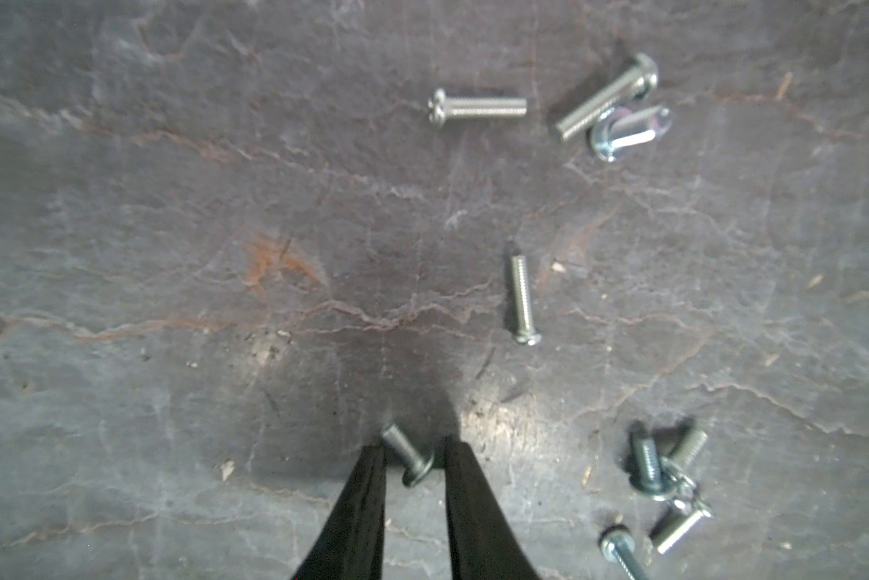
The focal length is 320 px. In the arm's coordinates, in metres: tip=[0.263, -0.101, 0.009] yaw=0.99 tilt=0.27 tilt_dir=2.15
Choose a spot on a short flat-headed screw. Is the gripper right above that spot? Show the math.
Short flat-headed screw: at (416, 462)
Where the gripper would land: (409, 462)
Offset right in the image ~ 0.002 m
Offset up in the image ~ 0.000 m
Image right, in the arm's axes = (cos(yaw), sin(yaw)) = (cos(0.99), sin(0.99)) = (0.549, 0.836)
Image up, in the arm's axes = (-sin(yaw), cos(yaw)) = (-0.836, 0.549)
Move = offset right * image right + offset up * image up = 0.002 * (0.549, 0.836) + 0.000 * (-0.836, 0.549) = (0.001, 0.002) m
Target = tip + move = (0.263, -0.101) + (0.001, 0.002) = (0.264, -0.099) m
Length of the move = sqrt(0.001**2 + 0.002**2) = 0.002 m
Lined up (within 0.02 m)? 0.002 < 0.02, so yes
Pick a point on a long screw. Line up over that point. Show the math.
Long screw: at (677, 528)
Where the gripper would land: (409, 462)
Offset right in the image ~ 0.089 m
Offset up in the image ~ -0.029 m
Image right, in the arm's axes = (cos(yaw), sin(yaw)) = (cos(0.99), sin(0.99)) = (0.549, 0.836)
Image up, in the arm's axes = (-sin(yaw), cos(yaw)) = (-0.836, 0.549)
Move = offset right * image right + offset up * image up = 0.089 * (0.549, 0.836) + (-0.029) * (-0.836, 0.549) = (0.073, 0.058) m
Target = tip + move = (0.263, -0.101) + (0.073, 0.058) = (0.336, -0.043) m
Length of the move = sqrt(0.073**2 + 0.058**2) = 0.093 m
Lined up to begin with (within 0.02 m)? 0.093 >= 0.02, so no
